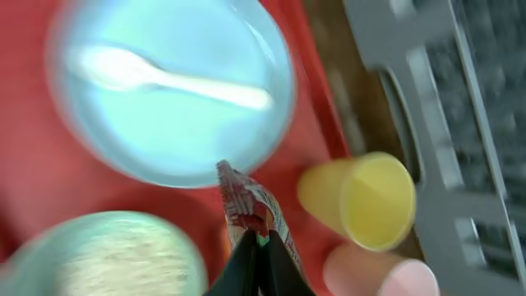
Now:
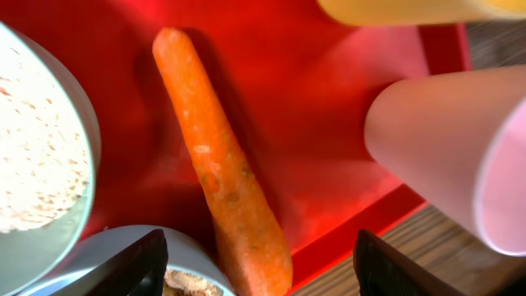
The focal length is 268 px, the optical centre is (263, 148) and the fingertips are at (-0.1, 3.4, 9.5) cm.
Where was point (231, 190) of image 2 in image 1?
out of view
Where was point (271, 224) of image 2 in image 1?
out of view
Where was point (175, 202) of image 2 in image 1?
out of view
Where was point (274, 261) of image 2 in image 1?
out of view
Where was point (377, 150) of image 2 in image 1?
[331, 283]
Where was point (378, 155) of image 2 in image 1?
[331, 287]
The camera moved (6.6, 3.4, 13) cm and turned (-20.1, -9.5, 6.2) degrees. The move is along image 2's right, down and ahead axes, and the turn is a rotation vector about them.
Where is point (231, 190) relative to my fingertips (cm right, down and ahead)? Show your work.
Same point in image 1: out of view, so can't triangulate
Depth: about 12.4 cm
Right of the camera = (x - centre x) * depth / focal length = (231 - 263) * 12.4 / 268 = -1.5 cm
Down from the camera = (y - centre y) * depth / focal length = (190 - 148) * 12.4 / 268 = 1.9 cm
Offset = (right, down, depth) - fingertips = (-1.5, 1.9, 12.4) - (-0.1, 3.4, 9.5) = (-1.4, -1.5, 2.9) cm
Between the fingers? no
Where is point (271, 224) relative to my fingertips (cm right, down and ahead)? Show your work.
Same point in image 1: out of view, so can't triangulate
Depth: about 13.3 cm
Right of the camera = (x - centre x) * depth / focal length = (271 - 263) * 13.3 / 268 = 0.4 cm
Down from the camera = (y - centre y) * depth / focal length = (224 - 148) * 13.3 / 268 = 3.8 cm
Offset = (right, down, depth) - fingertips = (0.4, 3.8, 13.3) - (-0.1, 3.4, 9.5) = (0.5, 0.4, 3.8) cm
Between the fingers? no
